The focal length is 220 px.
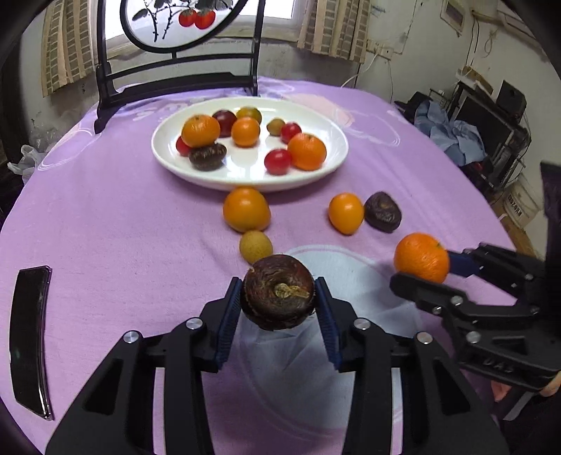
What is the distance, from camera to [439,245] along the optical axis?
4.60 inches

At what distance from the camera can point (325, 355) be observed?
13.2 cm

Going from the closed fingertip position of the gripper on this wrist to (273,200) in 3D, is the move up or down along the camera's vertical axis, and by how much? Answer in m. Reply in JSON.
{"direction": "up", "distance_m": 0.065}

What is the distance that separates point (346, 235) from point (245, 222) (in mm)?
99

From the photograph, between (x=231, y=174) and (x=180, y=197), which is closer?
(x=180, y=197)

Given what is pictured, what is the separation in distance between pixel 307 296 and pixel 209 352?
0.190 feet

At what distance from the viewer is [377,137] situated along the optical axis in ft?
1.143

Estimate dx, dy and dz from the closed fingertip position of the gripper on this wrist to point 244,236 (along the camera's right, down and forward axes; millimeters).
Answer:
(-25, -30, 35)

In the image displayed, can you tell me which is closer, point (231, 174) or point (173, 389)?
point (173, 389)

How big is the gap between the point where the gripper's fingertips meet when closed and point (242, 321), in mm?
41

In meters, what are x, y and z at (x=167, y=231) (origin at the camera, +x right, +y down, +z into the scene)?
(-0.100, 0.001, 0.178)

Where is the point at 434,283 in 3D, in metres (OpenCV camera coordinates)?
(0.094, 0.032, 0.101)

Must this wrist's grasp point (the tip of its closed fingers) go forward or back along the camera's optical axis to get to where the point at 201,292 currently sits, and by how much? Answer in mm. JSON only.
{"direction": "forward", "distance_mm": 20}

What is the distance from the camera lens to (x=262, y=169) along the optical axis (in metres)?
0.240

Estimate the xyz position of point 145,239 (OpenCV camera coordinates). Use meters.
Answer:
(-0.119, 0.008, 0.169)

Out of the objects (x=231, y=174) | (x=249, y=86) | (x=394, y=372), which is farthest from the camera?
(x=249, y=86)

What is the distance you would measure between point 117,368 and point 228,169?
217 mm

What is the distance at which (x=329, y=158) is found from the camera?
0.256 metres

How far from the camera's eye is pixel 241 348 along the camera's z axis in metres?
0.130

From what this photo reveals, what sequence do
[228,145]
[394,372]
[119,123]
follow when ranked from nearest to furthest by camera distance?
[394,372], [228,145], [119,123]

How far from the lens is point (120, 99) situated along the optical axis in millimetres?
318

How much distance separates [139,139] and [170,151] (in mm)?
97

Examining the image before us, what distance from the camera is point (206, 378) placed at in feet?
0.370

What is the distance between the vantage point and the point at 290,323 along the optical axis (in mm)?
105

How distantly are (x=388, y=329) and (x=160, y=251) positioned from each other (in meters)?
0.203

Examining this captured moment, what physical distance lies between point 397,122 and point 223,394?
60.3 cm

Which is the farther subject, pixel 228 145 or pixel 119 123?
pixel 119 123
